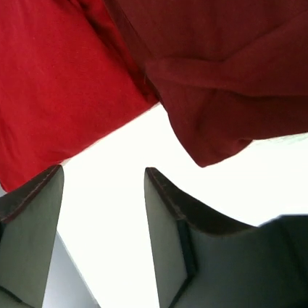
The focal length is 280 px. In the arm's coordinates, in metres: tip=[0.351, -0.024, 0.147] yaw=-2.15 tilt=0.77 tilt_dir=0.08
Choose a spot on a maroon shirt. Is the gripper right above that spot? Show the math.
Maroon shirt: at (232, 47)
Spot straight below the gripper: (173, 126)
Error right in the picture ≈ 0.039 m
Error up in the picture ≈ 0.063 m
Picture right, in the arm's axes = (cos(yaw), sin(yaw)) = (cos(-2.15), sin(-2.15)) = (-0.547, -0.837)
Picture up, in the arm's axes = (-sin(yaw), cos(yaw)) = (0.837, -0.547)
Move = error right × picture right + error up × picture up = 0.039 × (-0.547, -0.837) + 0.063 × (0.837, -0.547) = (0.031, -0.067) m
Target = tip + move = (0.351, -0.024) + (0.031, -0.067) = (0.382, -0.091) m
Distance to move = √(0.031² + (-0.067)²) = 0.074 m
Lined up (within 0.02 m)? 0.074 ≥ 0.02, so no
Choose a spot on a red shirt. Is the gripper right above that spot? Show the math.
Red shirt: at (30, 83)
Spot straight below the gripper: (173, 126)
Error right in the picture ≈ -0.150 m
Error up in the picture ≈ 0.029 m
Picture right, in the arm's axes = (cos(yaw), sin(yaw)) = (cos(-2.15), sin(-2.15)) = (-0.547, -0.837)
Picture up, in the arm's axes = (-sin(yaw), cos(yaw)) = (0.837, -0.547)
Move = error right × picture right + error up × picture up = -0.150 × (-0.547, -0.837) + 0.029 × (0.837, -0.547) = (0.106, 0.110) m
Target = tip + move = (0.351, -0.024) + (0.106, 0.110) = (0.457, 0.086) m
Distance to move = √(0.106² + 0.110²) = 0.153 m
Lined up (within 0.02 m)? 0.153 ≥ 0.02, so no
